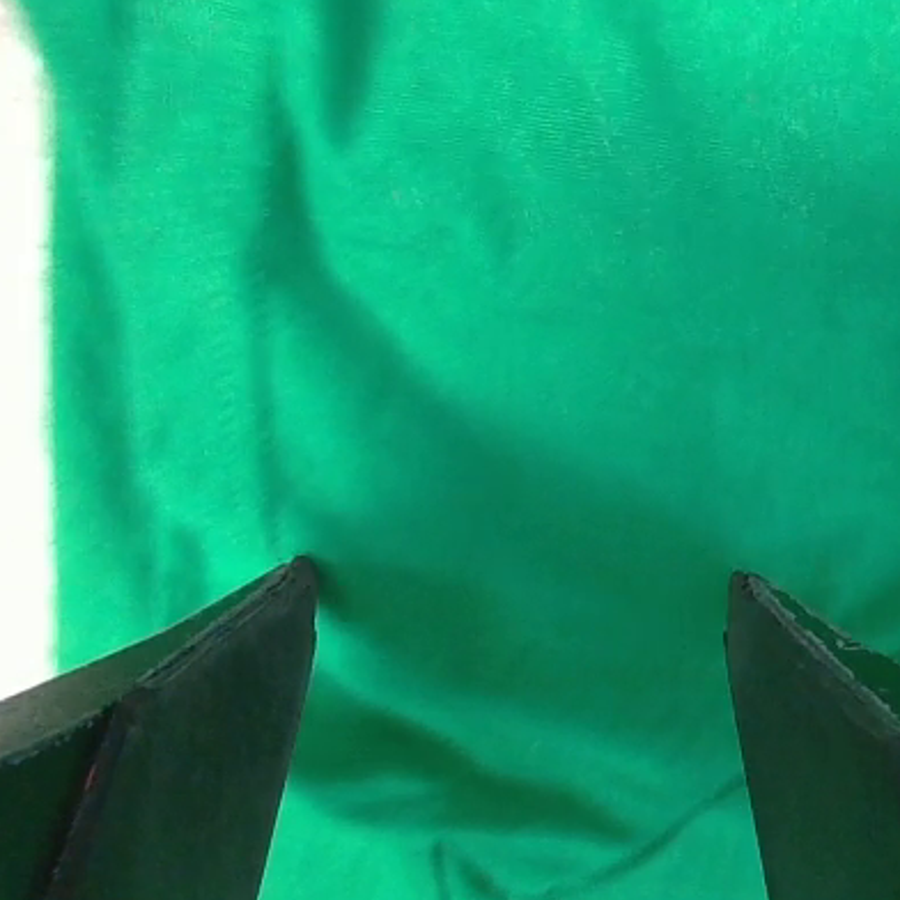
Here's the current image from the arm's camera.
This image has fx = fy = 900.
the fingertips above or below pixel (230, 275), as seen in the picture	below
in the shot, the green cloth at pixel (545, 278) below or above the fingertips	above
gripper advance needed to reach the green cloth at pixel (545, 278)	37 millimeters
